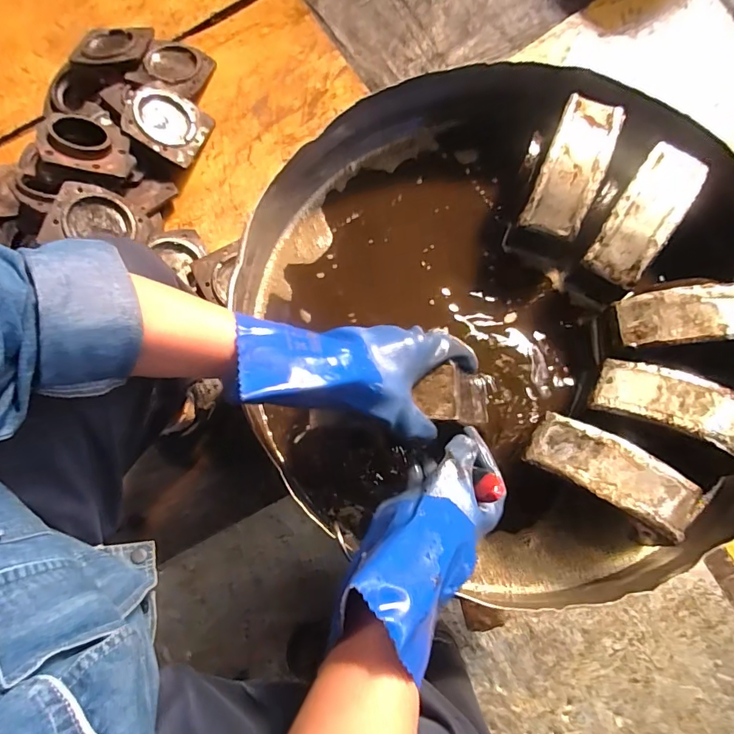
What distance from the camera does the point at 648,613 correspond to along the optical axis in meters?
0.763

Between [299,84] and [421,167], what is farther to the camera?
[299,84]

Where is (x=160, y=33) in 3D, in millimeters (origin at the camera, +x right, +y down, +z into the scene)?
(-524, -817, 1242)

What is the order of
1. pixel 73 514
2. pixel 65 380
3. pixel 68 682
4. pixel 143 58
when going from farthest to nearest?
pixel 143 58, pixel 73 514, pixel 65 380, pixel 68 682

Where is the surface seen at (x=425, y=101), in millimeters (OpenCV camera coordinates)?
(67, -320, 625)

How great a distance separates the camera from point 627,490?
44.3cm

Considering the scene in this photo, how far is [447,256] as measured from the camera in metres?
0.607

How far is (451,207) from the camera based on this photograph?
62.7 centimetres

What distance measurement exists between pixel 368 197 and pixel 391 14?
3.080 ft

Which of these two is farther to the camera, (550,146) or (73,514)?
(550,146)

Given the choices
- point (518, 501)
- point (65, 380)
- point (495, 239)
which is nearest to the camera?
point (65, 380)

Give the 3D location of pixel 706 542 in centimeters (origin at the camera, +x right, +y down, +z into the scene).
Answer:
(32.0, 17.1, 44.0)

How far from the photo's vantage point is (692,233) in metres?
0.559

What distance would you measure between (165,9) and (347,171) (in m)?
1.021

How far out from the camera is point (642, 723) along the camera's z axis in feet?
2.359

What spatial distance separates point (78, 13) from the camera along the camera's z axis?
1.290m

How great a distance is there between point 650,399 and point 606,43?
1.098 m

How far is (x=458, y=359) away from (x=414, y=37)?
112.8 centimetres

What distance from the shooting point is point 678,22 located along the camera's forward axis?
1225mm

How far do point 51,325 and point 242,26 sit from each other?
1306 millimetres

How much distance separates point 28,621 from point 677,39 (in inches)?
62.56

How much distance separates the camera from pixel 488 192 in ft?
2.092

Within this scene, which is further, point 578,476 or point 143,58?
point 143,58
